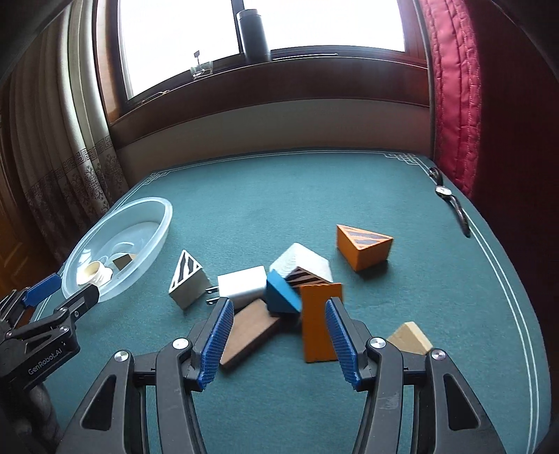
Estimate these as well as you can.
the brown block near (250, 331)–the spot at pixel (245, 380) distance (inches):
1.5
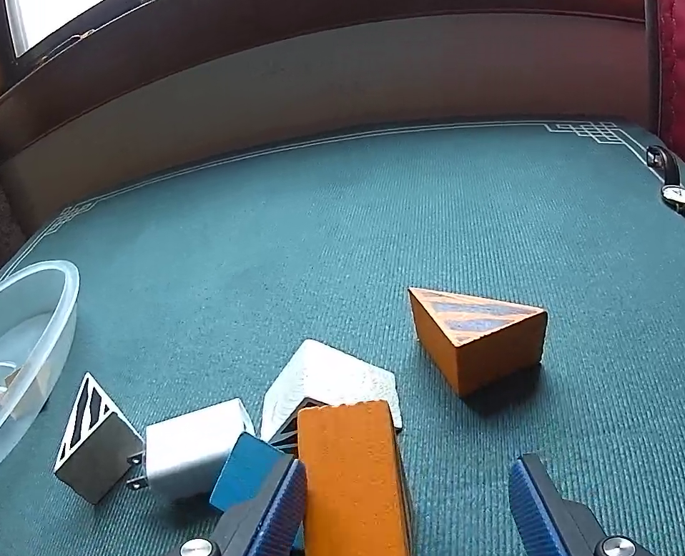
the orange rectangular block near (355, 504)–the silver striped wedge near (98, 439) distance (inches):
4.7
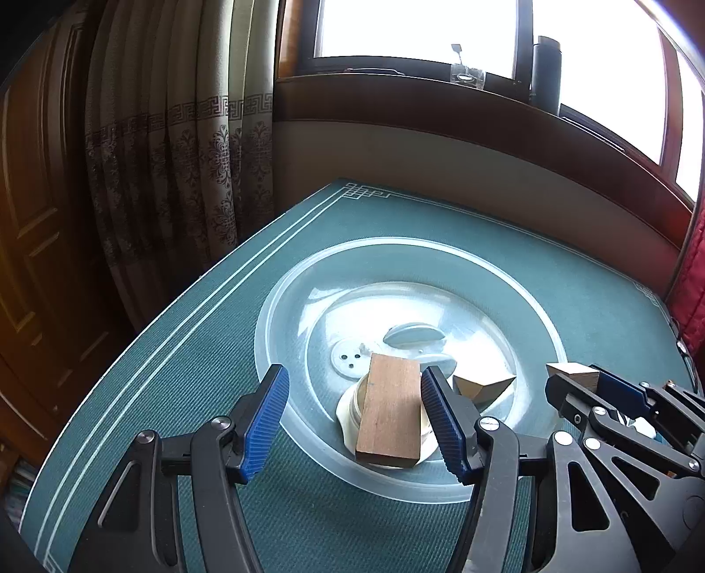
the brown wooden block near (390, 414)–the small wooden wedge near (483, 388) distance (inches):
2.7
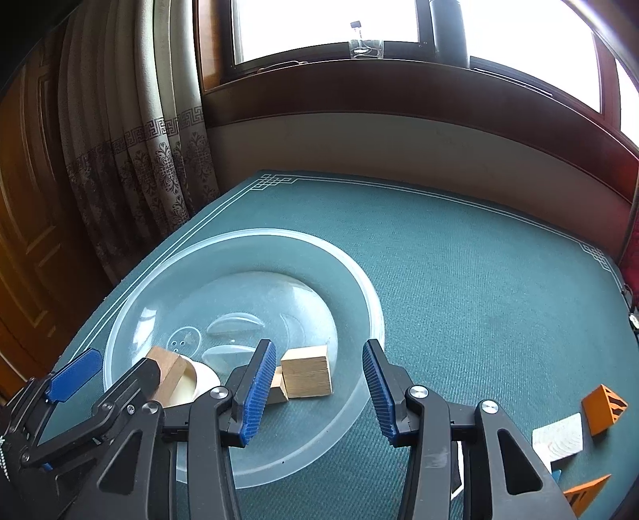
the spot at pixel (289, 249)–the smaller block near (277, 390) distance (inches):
5.2
